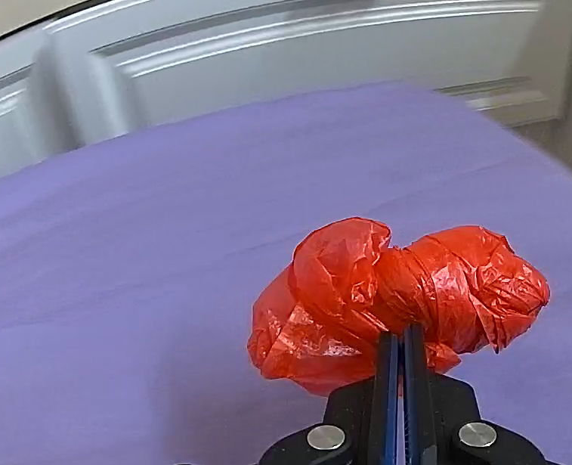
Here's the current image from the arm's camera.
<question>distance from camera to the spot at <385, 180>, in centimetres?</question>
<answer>Approximately 29.1 cm.</answer>
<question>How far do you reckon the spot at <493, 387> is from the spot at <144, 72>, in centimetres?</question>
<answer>Approximately 53.0 cm.</answer>
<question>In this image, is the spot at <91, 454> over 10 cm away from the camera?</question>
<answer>Yep.</answer>
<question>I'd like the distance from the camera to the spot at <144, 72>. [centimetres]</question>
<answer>Approximately 54.4 cm.</answer>
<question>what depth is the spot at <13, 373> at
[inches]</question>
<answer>Approximately 8.7 in.</answer>
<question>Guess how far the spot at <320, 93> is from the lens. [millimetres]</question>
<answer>Approximately 407 mm.</answer>
